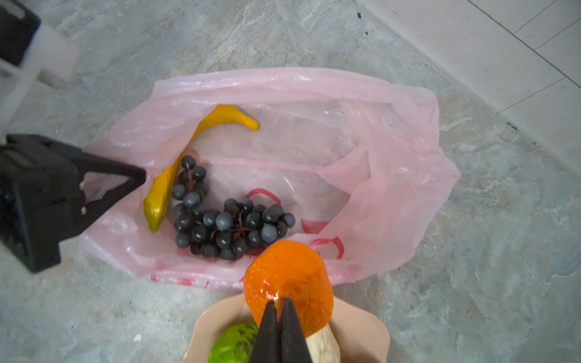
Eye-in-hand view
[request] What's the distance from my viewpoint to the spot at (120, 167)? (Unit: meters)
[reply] 0.182 m.
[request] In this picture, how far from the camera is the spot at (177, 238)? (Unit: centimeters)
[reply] 23.1 cm.
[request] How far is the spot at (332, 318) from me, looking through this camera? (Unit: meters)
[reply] 0.238 m.
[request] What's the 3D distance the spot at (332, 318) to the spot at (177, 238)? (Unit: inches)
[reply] 7.8 in.
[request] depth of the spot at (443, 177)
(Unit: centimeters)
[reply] 19.0 cm.
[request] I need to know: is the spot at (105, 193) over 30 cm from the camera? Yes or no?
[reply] No.
